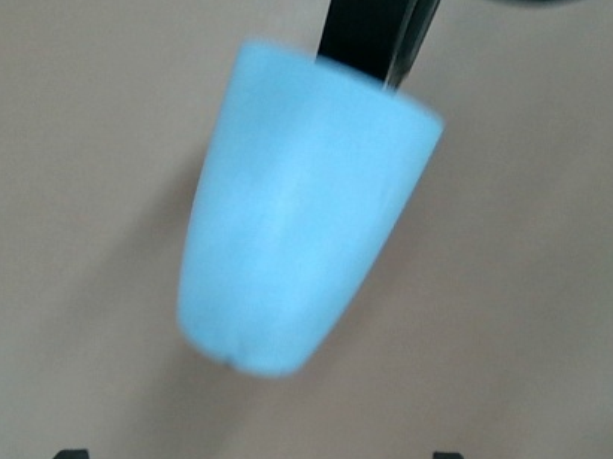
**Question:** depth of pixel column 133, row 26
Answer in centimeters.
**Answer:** 56.9 cm

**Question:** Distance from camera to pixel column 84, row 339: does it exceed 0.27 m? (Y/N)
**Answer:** Y

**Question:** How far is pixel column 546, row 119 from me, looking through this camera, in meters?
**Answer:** 0.651 m

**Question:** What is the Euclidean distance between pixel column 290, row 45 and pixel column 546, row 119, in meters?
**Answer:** 0.294 m

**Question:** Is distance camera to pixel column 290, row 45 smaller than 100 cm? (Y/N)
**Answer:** Y

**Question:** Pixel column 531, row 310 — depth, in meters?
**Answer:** 0.619 m

